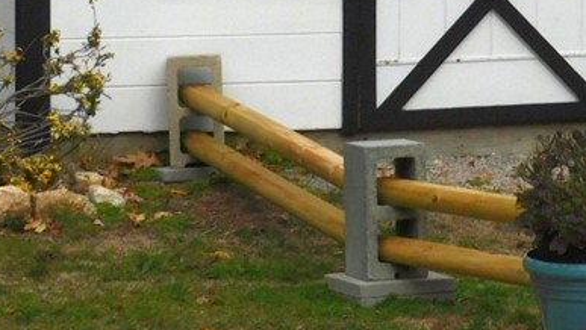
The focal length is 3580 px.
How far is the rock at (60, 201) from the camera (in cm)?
1198.0
